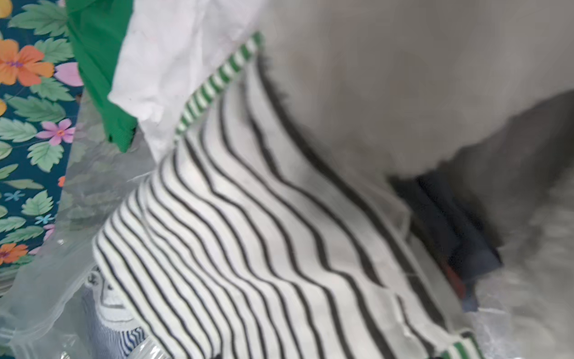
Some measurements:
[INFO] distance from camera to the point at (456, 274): 15.4cm
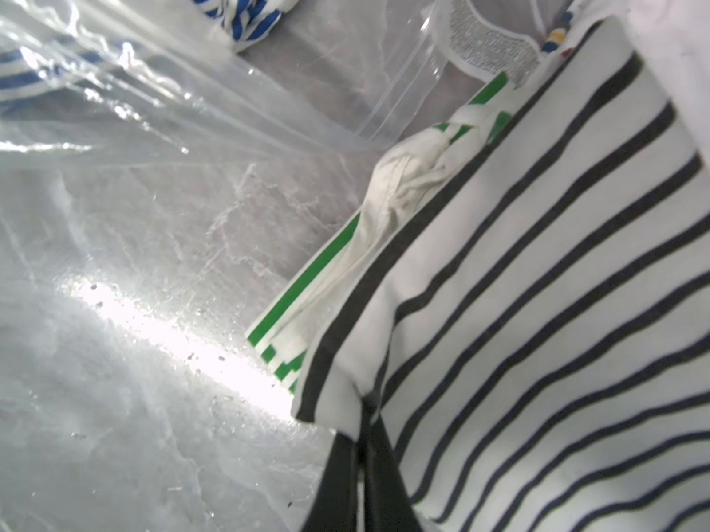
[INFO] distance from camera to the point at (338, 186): 17.8cm
